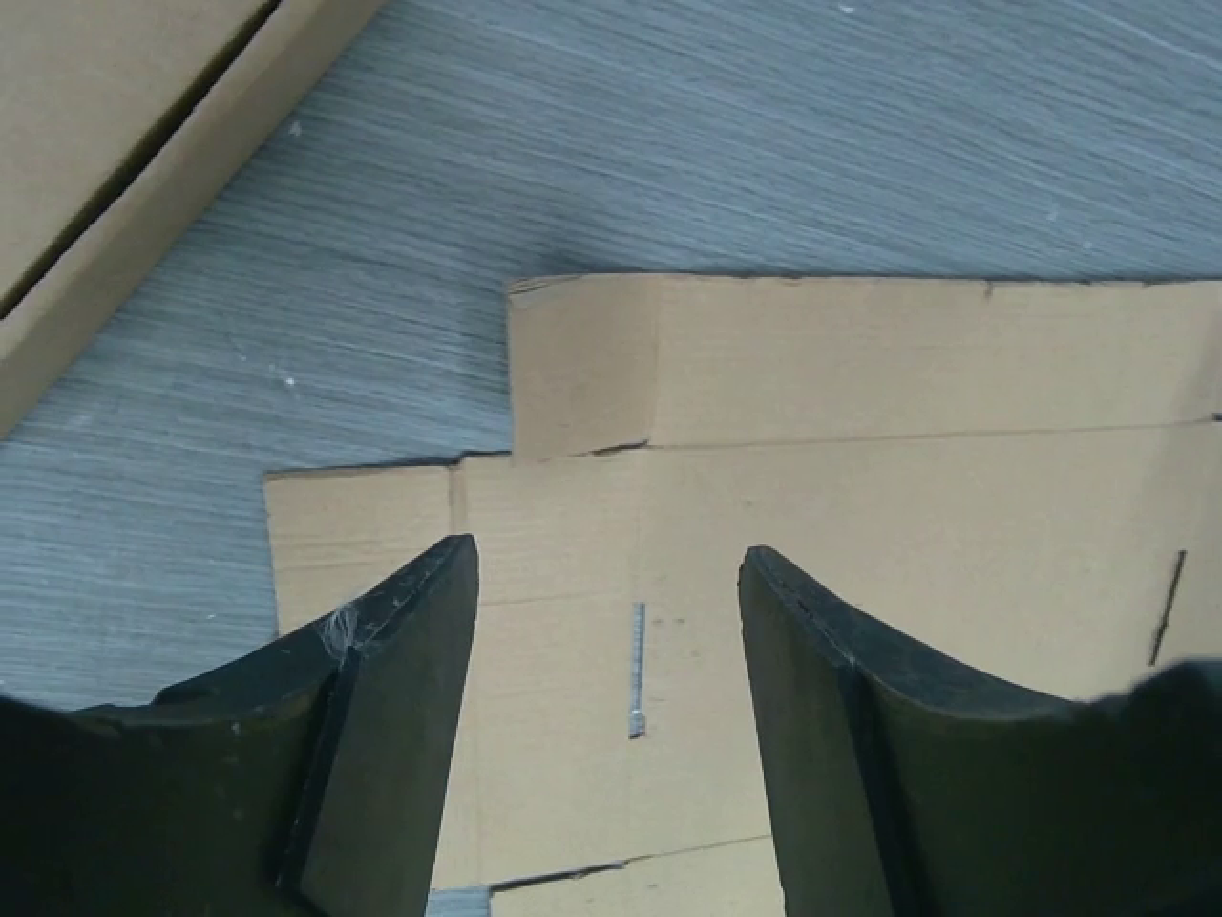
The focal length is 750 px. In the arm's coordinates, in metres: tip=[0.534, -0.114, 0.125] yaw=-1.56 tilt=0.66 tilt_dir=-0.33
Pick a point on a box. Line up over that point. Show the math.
Box: at (138, 104)
Spot straight below the gripper: (524, 432)
Gap right in the picture ≈ -0.085 m
Gap up in the picture ≈ 0.086 m
Picture right, in the arm's axes = (cos(yaw), sin(yaw)) = (cos(-1.56), sin(-1.56)) = (0.011, -1.000)
Picture up, in the arm's axes = (-sin(yaw), cos(yaw)) = (1.000, 0.011)
Move = gap right × picture right + gap up × picture up = -0.085 × (0.011, -1.000) + 0.086 × (1.000, 0.011) = (0.085, 0.086) m
New position = tip + move = (0.534, -0.114) + (0.085, 0.086) = (0.619, -0.028) m
Length of the move = √(0.085² + 0.086²) = 0.121 m
Lined up to begin with (within 0.02 m)? 0.121 ≥ 0.02, so no
